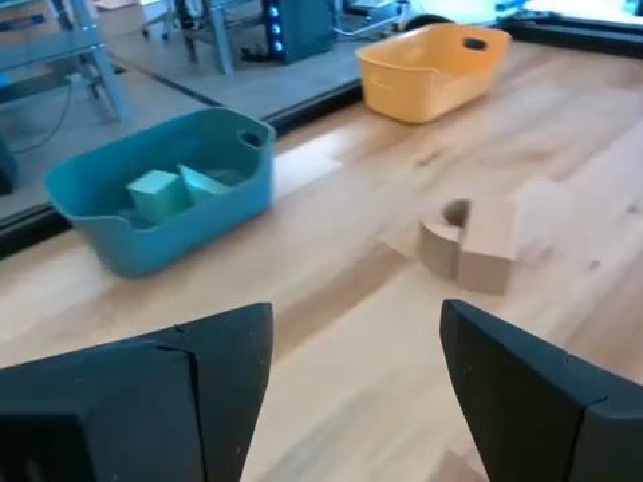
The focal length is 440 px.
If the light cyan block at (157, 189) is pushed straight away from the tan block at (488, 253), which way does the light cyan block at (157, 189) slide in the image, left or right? left
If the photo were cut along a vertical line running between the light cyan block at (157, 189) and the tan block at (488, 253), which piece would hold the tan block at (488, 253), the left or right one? right
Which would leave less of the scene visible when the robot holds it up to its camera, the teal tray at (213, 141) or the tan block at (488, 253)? the teal tray
